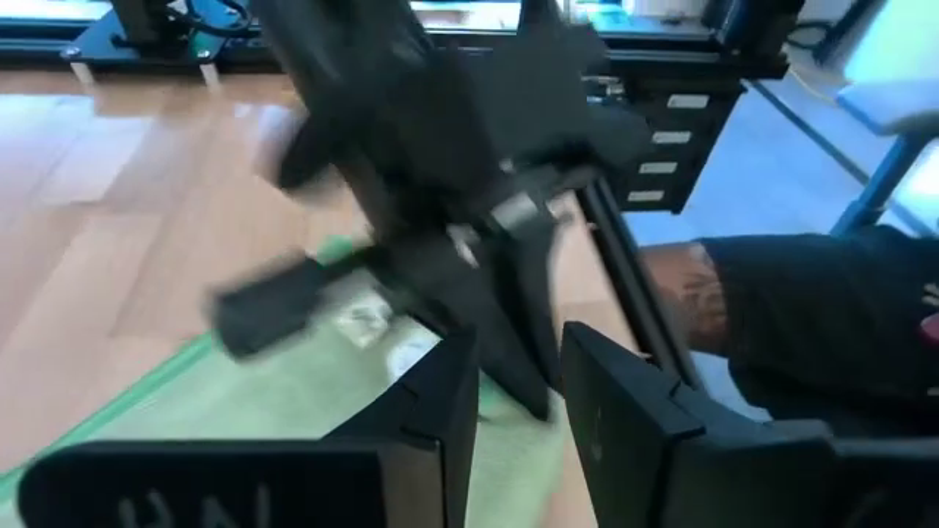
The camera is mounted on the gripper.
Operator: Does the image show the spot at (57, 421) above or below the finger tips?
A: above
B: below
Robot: B
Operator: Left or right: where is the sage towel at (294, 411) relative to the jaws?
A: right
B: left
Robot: B
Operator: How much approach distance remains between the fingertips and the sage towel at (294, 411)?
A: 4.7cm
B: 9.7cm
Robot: B
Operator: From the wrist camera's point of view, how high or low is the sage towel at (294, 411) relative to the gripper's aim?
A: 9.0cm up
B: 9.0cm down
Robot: B
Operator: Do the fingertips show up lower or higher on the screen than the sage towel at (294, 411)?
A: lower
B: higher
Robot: B
